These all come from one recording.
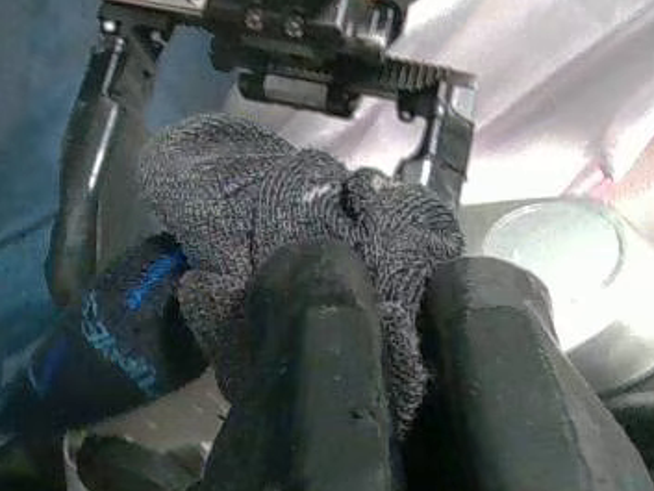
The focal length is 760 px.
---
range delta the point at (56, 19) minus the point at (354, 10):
12 cm
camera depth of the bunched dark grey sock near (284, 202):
11 cm
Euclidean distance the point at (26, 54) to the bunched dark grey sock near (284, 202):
23 cm
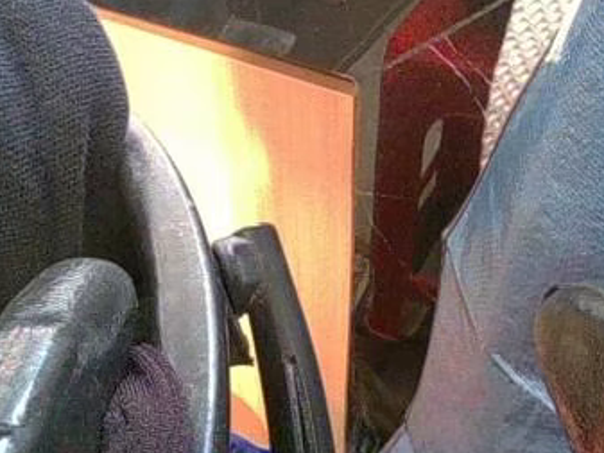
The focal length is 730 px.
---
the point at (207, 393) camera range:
10 cm
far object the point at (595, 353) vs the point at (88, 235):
the point at (88, 235)
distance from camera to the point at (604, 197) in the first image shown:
44 cm
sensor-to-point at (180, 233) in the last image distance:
13 cm
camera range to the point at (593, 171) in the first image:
43 cm
